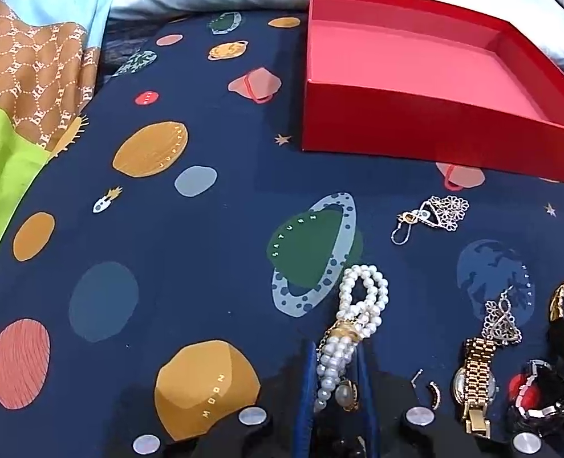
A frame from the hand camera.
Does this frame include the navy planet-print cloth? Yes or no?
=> Yes
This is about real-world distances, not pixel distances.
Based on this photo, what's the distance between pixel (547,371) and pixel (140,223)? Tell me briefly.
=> About 22.4 cm, straight-line.
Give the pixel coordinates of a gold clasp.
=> (351,330)
